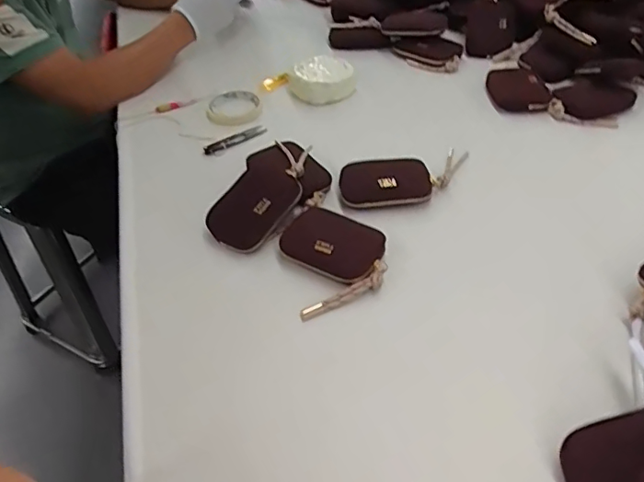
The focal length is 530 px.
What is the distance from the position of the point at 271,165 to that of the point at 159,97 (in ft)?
1.302

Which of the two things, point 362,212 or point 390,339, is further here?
point 362,212

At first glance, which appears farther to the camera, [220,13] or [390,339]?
[220,13]

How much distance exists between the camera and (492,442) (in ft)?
1.530

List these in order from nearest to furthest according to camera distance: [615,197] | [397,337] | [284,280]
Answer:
[397,337], [284,280], [615,197]

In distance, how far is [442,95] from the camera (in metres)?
0.863

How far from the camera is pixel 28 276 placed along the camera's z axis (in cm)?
156.4

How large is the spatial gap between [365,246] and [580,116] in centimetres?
45.6

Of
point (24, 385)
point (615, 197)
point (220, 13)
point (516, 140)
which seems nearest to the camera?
point (615, 197)

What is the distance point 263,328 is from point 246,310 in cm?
3.1

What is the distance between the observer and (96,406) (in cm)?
191.8

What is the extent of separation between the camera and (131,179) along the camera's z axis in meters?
0.711

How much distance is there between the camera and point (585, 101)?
2.734 feet

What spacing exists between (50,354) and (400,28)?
1642mm

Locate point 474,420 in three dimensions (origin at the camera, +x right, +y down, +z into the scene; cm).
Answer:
(13.7, 16.1, 47.8)

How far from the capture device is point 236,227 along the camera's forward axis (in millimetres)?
640

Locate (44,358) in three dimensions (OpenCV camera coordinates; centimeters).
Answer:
(-99.1, 41.9, 190.5)

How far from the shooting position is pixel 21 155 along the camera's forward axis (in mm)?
1016

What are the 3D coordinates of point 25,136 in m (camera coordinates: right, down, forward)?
(-0.538, -0.189, 0.966)

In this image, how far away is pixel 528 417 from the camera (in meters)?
0.468

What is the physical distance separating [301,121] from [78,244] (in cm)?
113.4

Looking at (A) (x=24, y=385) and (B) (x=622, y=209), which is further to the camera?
(A) (x=24, y=385)

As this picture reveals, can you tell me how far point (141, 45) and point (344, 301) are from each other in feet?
2.103
